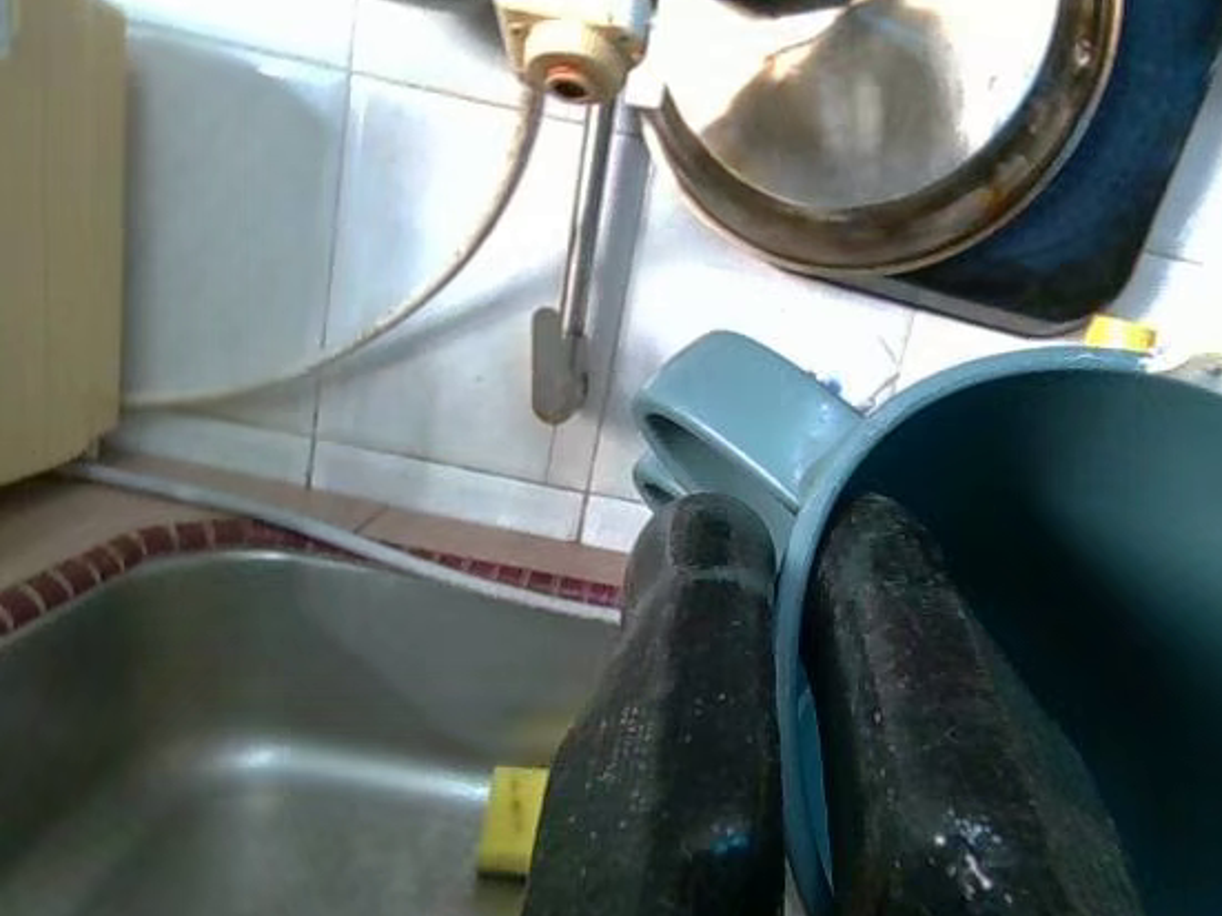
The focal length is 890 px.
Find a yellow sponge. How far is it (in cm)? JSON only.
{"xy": [515, 799], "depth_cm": 54.2}
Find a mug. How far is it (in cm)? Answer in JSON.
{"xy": [1185, 560], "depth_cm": 10.0}
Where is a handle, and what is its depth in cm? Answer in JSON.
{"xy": [737, 422], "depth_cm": 9.0}
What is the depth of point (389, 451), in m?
0.608
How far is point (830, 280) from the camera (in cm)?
58.0
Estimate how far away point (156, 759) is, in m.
0.500
